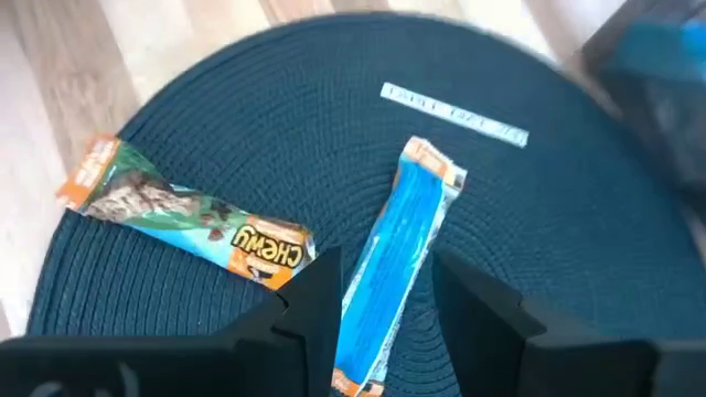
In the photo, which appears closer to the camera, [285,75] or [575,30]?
[285,75]

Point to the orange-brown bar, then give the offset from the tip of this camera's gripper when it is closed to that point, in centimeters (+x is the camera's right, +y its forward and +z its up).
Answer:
[189, 215], offset (-9.0, 6.4, 1.1)

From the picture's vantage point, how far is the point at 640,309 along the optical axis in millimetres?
216

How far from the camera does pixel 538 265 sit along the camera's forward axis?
21.3 cm

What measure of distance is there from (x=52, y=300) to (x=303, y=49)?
0.191m

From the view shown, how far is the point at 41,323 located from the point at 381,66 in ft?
0.748

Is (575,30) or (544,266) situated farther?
(575,30)

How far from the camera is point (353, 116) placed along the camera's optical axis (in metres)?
0.218

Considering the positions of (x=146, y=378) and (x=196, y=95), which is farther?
(x=196, y=95)

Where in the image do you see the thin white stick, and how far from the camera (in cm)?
(455, 113), 22.8 cm

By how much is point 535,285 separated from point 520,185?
0.198ft

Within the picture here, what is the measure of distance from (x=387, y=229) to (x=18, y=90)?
216 millimetres

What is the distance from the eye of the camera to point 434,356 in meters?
0.193

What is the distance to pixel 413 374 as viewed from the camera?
0.620 ft

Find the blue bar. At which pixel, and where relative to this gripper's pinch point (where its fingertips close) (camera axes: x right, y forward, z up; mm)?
(393, 265), offset (9, 74, -14)

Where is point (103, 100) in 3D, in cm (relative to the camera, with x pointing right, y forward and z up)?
(-14.2, 20.1, 5.7)

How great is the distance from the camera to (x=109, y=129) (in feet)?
0.649

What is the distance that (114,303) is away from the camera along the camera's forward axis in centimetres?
17.6

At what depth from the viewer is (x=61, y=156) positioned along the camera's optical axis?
0.191m

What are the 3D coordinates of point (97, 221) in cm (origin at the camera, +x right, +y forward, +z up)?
(-13.3, 18.4, -1.0)
